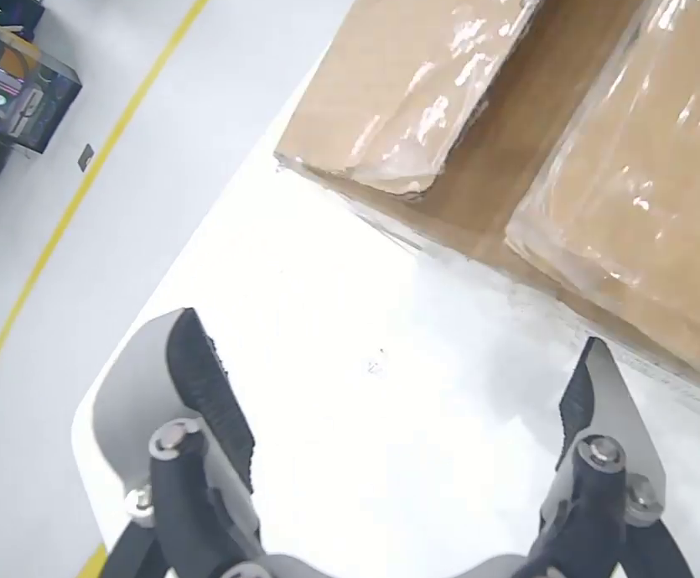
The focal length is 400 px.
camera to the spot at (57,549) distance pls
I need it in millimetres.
about 1517 mm

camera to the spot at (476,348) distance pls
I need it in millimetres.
about 282 mm

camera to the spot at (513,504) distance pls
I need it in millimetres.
about 244 mm

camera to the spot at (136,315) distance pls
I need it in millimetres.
about 1585 mm

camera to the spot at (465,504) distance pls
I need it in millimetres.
about 261 mm

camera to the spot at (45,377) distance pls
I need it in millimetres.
about 1851 mm

